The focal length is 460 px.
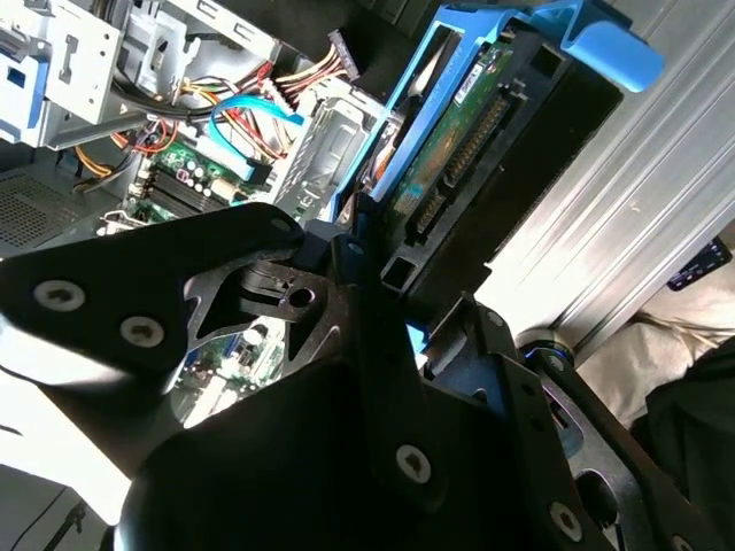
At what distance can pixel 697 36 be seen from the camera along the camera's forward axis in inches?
14.19

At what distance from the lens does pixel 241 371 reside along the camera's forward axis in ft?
1.80

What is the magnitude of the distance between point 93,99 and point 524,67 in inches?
10.73

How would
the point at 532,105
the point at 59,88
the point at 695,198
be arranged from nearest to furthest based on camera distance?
the point at 532,105
the point at 59,88
the point at 695,198

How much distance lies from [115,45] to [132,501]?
0.931 ft

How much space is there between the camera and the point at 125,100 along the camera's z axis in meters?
0.33

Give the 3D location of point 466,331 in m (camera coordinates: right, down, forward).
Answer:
(0.028, 0.016, 0.125)

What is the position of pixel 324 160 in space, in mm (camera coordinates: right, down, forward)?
(-40, -108, 434)

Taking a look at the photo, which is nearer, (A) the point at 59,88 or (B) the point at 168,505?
(B) the point at 168,505

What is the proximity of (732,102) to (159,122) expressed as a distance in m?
0.50

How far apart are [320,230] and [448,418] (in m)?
0.06

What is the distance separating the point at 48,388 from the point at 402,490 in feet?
0.17

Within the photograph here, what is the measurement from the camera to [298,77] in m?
0.24

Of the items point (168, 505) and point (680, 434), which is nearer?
point (168, 505)

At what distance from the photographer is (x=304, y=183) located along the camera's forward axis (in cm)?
44.1

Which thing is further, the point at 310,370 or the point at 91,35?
the point at 91,35

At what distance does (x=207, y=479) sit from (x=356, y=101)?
231mm

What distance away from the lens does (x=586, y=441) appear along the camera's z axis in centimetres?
10.5

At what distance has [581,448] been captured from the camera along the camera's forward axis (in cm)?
10.6

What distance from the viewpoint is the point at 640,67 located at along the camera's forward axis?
95 millimetres

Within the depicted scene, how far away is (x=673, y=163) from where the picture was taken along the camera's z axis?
0.40 m

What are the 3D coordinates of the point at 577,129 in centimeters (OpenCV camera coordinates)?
(4.9, -3.3, 10.4)

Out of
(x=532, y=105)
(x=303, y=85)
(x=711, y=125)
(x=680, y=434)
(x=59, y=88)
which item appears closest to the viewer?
(x=532, y=105)
